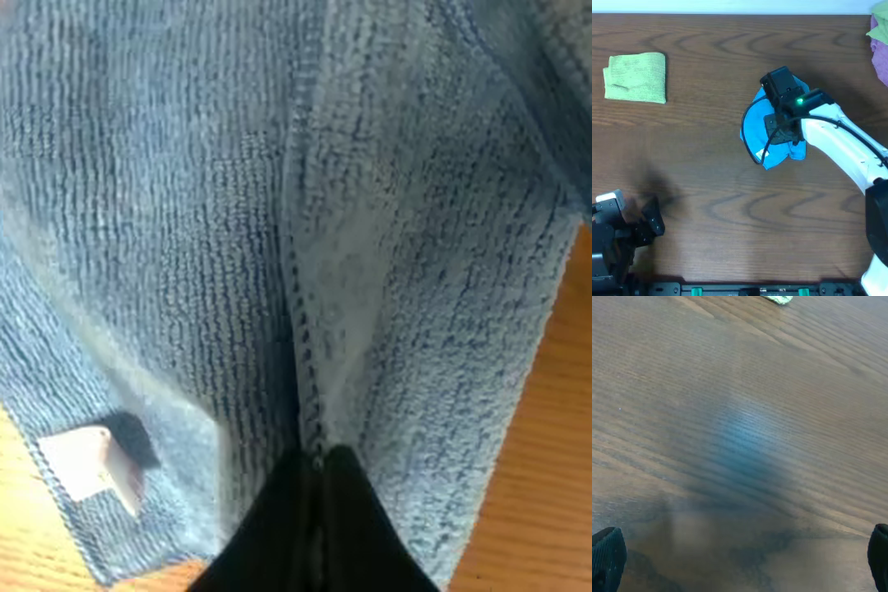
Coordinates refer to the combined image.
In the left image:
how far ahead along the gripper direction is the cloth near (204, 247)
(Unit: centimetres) Roughly 5.3 centimetres
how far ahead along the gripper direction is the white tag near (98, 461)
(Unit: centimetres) Roughly 4.2 centimetres
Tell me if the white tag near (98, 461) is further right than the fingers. Nope
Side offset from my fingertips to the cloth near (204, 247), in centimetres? Left: 2.7 centimetres
